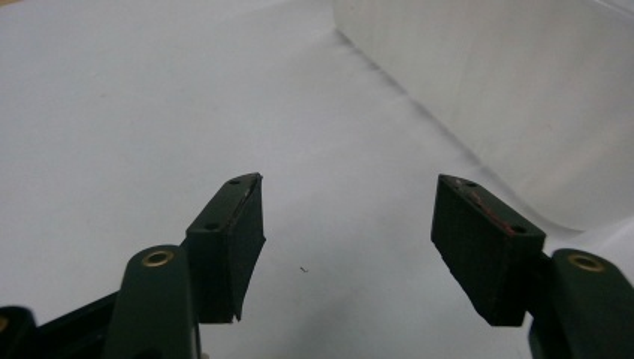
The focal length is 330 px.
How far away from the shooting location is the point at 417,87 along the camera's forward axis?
192 millimetres

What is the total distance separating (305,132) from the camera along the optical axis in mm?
196

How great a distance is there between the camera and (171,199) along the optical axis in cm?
17.4

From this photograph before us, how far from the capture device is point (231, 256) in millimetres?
72

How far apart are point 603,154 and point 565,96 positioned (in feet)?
0.081

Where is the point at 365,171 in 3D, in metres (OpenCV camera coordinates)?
(0.027, -0.005, 0.179)

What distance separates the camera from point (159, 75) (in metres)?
0.230

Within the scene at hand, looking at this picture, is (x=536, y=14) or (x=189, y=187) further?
(x=189, y=187)

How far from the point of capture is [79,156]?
192 mm

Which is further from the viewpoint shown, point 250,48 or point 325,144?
point 250,48

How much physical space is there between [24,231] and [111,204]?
0.043 meters

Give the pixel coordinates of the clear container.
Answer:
[524,96]

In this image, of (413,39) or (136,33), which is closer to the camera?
(413,39)

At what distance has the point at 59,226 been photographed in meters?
0.167

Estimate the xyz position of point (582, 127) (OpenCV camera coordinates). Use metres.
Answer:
(0.096, -0.019, 0.117)

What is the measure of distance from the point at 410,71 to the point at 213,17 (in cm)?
17.5

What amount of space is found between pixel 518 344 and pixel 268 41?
0.785ft

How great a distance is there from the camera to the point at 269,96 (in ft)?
0.702
